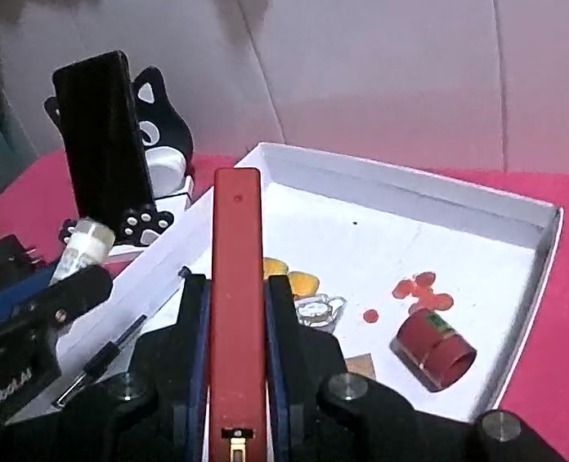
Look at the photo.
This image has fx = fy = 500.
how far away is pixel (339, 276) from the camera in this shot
347 millimeters
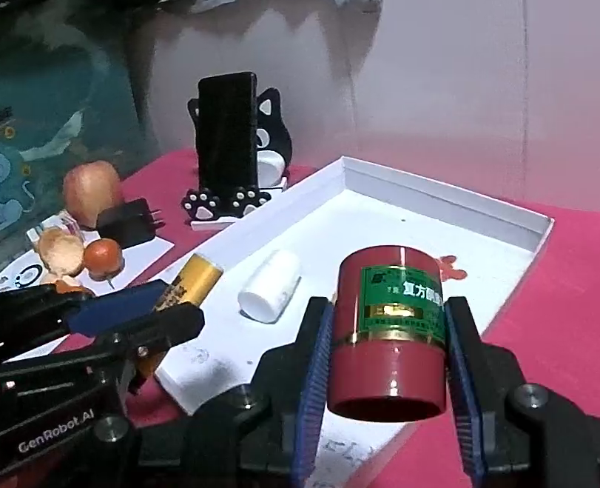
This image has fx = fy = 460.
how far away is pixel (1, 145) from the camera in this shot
484 millimeters
